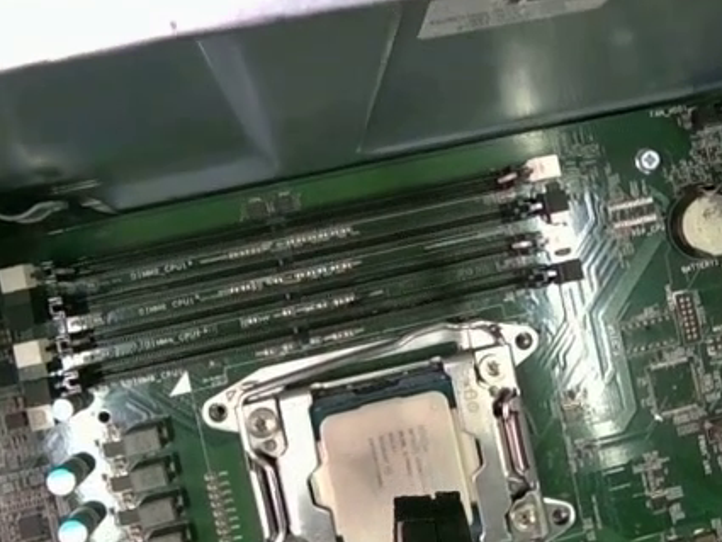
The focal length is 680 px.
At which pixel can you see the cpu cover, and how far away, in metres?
(496,432), 0.199 metres

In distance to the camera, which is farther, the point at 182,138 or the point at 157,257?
the point at 157,257

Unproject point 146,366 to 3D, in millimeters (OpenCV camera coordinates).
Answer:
(-62, 28, 199)

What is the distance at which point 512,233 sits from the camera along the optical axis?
0.202m

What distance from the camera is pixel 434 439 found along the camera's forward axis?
0.196 metres

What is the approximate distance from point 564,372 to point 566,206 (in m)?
0.053

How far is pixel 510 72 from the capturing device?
0.444ft

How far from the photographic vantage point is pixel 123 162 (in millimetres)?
155

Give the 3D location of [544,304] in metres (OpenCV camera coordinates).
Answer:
(0.057, 0.010, 0.207)

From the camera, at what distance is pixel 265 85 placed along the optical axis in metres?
0.113

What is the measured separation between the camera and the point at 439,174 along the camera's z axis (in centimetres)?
20.3

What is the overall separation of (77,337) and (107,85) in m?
0.110

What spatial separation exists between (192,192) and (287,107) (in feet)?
0.257

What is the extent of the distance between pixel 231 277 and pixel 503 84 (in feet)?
0.320

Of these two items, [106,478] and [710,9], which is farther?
[106,478]

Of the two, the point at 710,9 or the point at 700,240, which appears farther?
the point at 700,240

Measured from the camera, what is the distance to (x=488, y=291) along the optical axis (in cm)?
20.4

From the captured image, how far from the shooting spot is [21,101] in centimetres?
10.1
